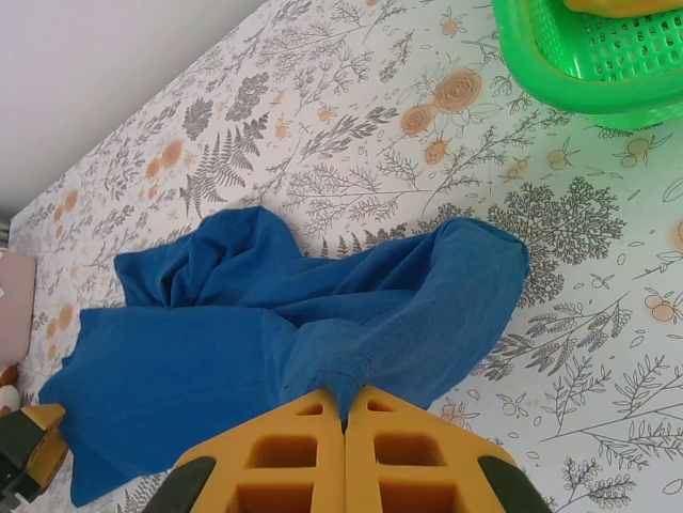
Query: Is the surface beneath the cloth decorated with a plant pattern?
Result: Yes, it is.
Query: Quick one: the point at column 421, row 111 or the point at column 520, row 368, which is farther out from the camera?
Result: The point at column 421, row 111.
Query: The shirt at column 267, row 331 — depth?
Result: ~13.5 inches.
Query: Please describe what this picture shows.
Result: A yellow gripper is closed at the edge of a crumpled blue cloth lying on a surface with a botanical print, with a green plastic basket in the upper right corner and part of another yellow and dark device at the lower left.
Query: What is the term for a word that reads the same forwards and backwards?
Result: A palindrome
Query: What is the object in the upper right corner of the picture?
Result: A green plastic basket
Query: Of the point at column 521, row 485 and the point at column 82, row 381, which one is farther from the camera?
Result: The point at column 82, row 381.
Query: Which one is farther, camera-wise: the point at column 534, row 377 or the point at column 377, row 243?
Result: The point at column 377, row 243.
